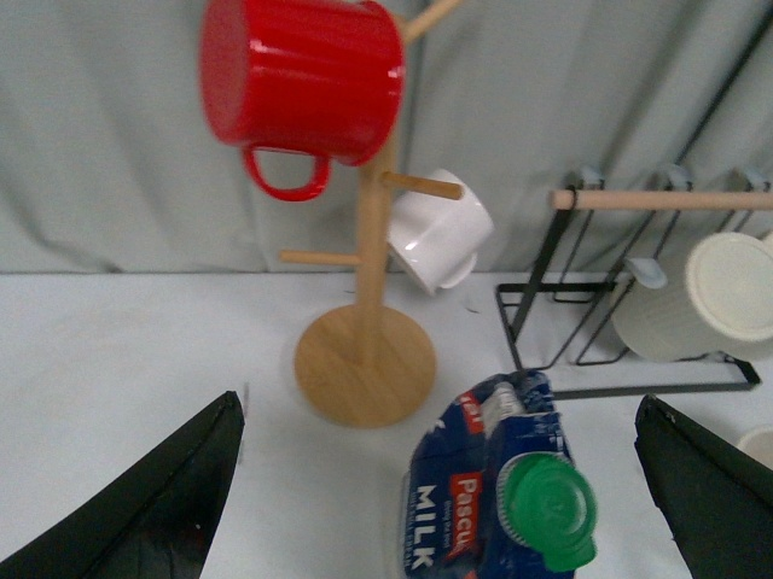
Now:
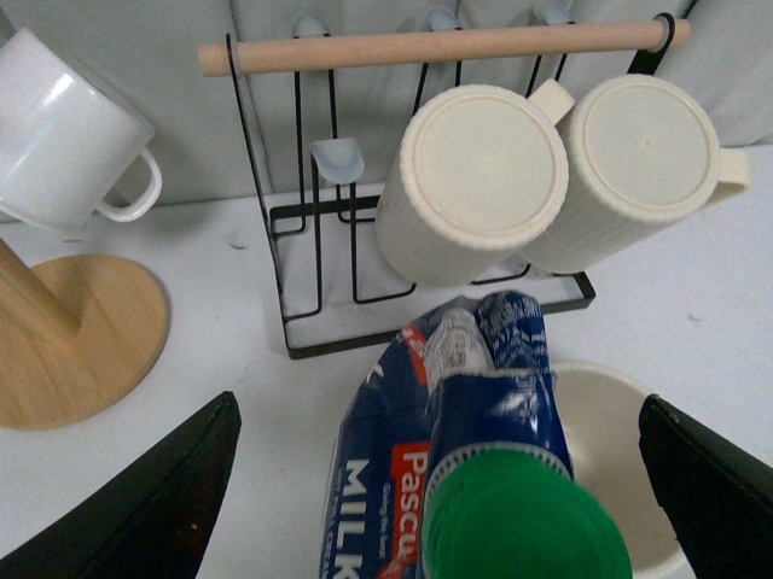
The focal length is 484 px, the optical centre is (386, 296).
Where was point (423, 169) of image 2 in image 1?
[702, 284]
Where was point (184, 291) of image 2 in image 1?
[440, 340]
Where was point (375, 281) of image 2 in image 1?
[583, 349]
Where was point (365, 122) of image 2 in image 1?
[596, 233]
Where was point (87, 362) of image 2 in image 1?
[389, 385]
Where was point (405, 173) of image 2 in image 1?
[690, 286]
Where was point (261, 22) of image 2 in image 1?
[554, 167]
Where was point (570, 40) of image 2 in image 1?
out of view
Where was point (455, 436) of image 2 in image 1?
on the gripper
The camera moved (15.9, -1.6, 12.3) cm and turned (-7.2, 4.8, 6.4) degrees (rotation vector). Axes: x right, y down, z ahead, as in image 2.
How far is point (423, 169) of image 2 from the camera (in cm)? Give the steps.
Match in image 1: (702, 284)
Lens distortion: small
Corrected for the turn = (702, 284) rotated by (7.2, -4.8, -6.4) degrees = (645, 193)
Disparity in x = 645 - 423 = 222 px
Pixels from centre = 645 - 386 = 259 px
Depth = (focal length × move right - pixels from centre × move ahead) / disparity = (484 × 15.9 - 259 × 12.3) / 222 = (7695.6 - 3185.7) / 222 = 4509.9 / 222 = 20.3 cm
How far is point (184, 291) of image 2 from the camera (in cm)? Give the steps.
Match in image 1: (440, 340)
Lens distortion: small
Corrected for the turn = (440, 340) rotated by (7.2, -4.8, -6.4) degrees = (400, 275)
Disparity in x = 400 - 184 = 216 px
Pixels from centre = 400 - 386 = 14 px
Depth = (focal length × move right - pixels from centre × move ahead) / disparity = (484 × 15.9 - 14 × 12.3) / 216 = (7695.6 - 172.2) / 216 = 7523.4 / 216 = 34.8 cm
